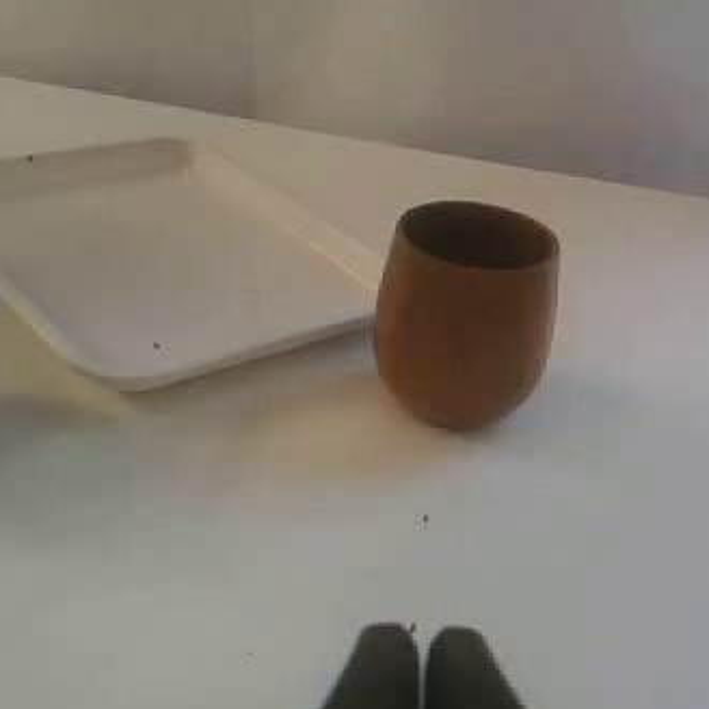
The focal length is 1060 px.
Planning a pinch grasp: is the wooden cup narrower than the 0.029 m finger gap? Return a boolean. false
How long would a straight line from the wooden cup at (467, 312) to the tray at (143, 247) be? 0.223 m
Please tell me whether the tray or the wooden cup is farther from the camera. the tray
